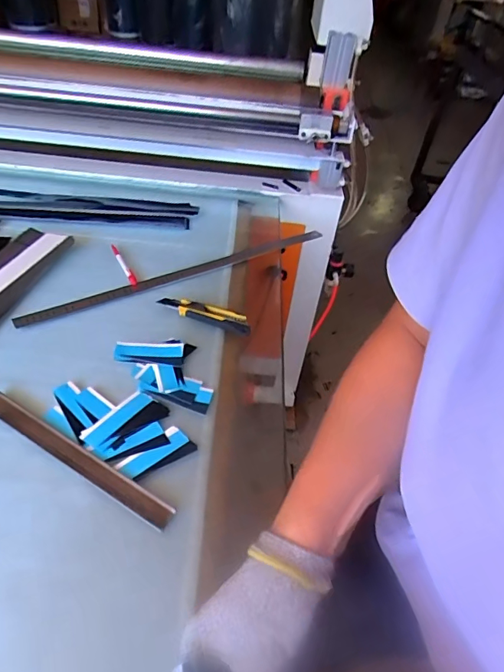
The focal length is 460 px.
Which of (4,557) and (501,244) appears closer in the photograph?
(501,244)

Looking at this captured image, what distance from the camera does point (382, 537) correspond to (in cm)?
45.7

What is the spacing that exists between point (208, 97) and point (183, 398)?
29.79 inches

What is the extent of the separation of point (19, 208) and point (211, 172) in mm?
457

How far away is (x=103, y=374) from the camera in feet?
2.133

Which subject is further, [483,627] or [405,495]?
[405,495]

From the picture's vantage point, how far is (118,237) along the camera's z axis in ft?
3.196

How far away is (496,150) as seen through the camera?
0.268m

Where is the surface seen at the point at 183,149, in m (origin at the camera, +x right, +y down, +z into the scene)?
(-0.165, -0.444, 1.097)

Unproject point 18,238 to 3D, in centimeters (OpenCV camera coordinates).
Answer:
(-45.1, -18.7, 88.5)

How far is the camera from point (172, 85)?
102.2 cm

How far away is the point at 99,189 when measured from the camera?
3.612ft

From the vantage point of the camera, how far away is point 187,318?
0.749 m

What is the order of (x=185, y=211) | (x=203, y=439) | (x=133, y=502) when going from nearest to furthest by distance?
(x=133, y=502), (x=203, y=439), (x=185, y=211)

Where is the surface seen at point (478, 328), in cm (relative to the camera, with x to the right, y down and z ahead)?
(13.1, -0.5, 26.8)

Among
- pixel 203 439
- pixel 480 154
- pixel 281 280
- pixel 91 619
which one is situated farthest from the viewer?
pixel 281 280

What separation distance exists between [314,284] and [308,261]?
0.275 ft

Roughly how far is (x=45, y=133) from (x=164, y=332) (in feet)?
2.269

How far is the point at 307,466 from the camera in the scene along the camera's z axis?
360 millimetres

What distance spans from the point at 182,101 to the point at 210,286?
1.532 ft

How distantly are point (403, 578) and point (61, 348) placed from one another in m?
0.532

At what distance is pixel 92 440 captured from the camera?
1.840 ft

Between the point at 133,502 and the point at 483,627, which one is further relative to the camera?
the point at 133,502
